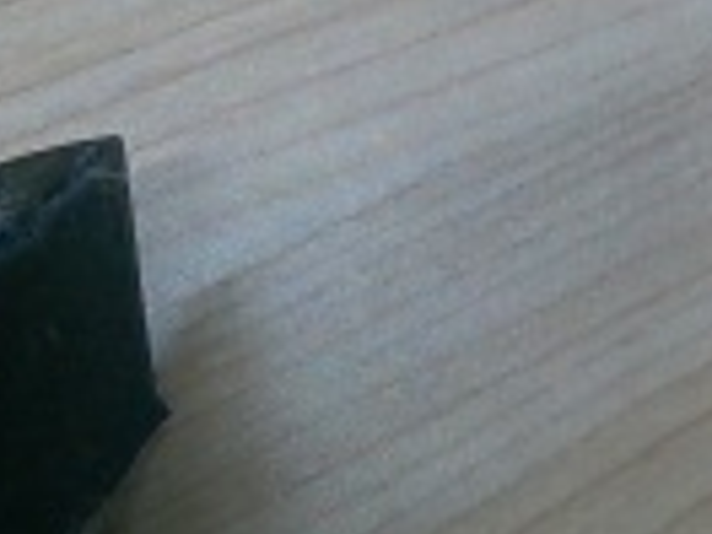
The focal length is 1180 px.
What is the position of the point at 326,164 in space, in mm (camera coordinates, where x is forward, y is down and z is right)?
(108, -9, -2)

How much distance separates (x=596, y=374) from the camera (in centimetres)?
9.7

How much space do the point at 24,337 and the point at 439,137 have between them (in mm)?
43

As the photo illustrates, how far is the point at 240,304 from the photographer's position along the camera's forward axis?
0.344ft

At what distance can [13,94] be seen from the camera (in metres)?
0.116

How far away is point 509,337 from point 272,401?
0.066 feet

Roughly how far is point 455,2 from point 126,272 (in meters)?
0.043

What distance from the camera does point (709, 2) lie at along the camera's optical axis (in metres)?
0.107

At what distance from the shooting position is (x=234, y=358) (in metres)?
0.103

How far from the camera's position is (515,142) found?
105 millimetres

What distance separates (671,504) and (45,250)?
0.165 feet

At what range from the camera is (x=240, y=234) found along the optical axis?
10.7cm

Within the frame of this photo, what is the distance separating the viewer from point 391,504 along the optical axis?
0.317 feet

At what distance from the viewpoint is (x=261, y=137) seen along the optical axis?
11.0 cm

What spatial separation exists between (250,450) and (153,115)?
33mm

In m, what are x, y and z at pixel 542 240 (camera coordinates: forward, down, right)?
(0.102, -0.002, 0.016)

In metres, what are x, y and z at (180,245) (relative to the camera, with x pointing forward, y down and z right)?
(0.108, -0.002, -0.015)
